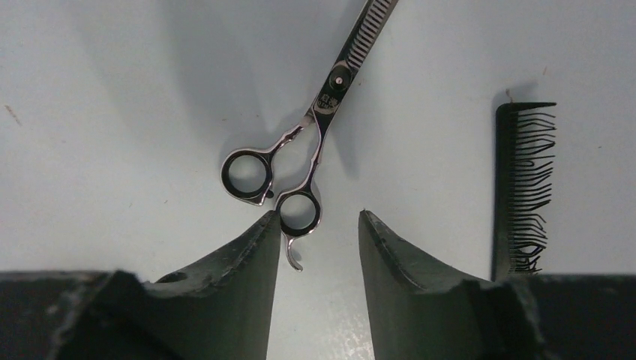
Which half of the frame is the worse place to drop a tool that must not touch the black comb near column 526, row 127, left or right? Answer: right
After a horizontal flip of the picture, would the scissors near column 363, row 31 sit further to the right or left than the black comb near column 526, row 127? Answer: right
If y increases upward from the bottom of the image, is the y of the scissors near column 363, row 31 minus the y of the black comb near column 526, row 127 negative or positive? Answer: positive
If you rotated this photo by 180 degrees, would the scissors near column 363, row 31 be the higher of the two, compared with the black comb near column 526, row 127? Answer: no
